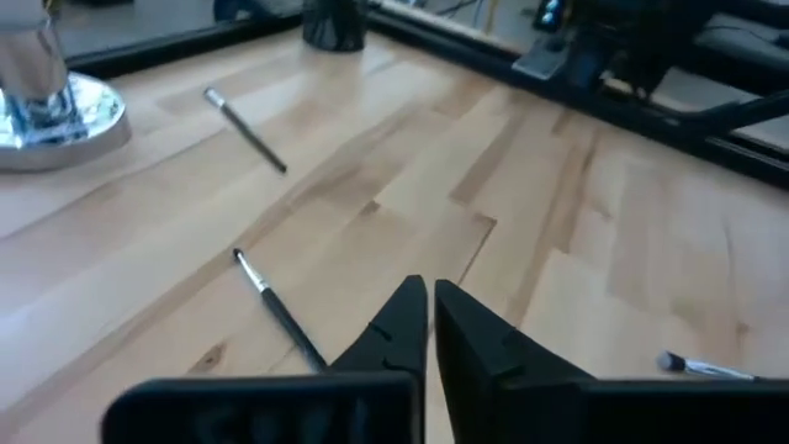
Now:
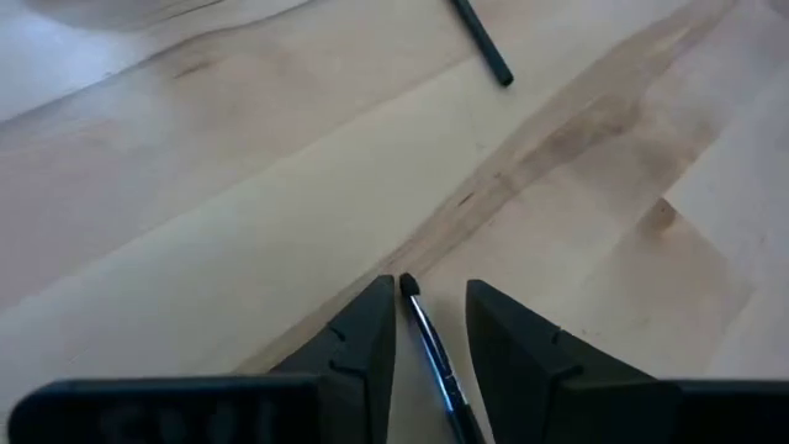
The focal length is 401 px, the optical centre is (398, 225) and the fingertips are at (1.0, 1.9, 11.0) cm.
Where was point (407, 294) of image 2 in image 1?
[236, 254]
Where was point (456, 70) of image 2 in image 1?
[255, 169]
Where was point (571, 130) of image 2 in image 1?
[322, 182]
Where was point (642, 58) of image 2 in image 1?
[362, 144]
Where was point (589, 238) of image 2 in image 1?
[333, 224]
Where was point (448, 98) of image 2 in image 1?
[251, 182]
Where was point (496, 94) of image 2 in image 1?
[278, 175]
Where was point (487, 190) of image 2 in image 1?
[275, 215]
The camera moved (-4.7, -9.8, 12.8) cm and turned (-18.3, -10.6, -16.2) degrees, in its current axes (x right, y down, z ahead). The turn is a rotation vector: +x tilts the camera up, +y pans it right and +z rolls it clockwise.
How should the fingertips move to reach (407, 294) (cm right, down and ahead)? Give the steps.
Match in image 1: (236, 254)
Lens distortion: small
Corrected for the turn = (236, 254) rotated by (18.3, 10.6, 16.2) degrees = (328, 91)
Shift in y = 91 − 294 = -203 px
Pixels from centre = 91 − 225 = -134 px
Depth = (focal length × move down − pixels from centre × move ahead) / shift = (401 × (-9.8) − (-134) × 12.8) / (-203) = (-3929.8 − (-1715.2)) / (-203) = -2214.6 / (-203) = 10.9 cm
Right of the camera = (x − centre x) × depth / focal length = (407 − 398) × 10.9 / 401 = 0.2 cm
Down from the camera = (y − centre y) × depth / focal length = (294 − 225) × 10.9 / 401 = 1.9 cm
From the fingertips = (right, down, depth) − fingertips = (0.2, 1.9, 10.9) − (1.0, 1.9, 11.0) = (-0.8, 0.0, -0.1) cm
Between the fingers? yes
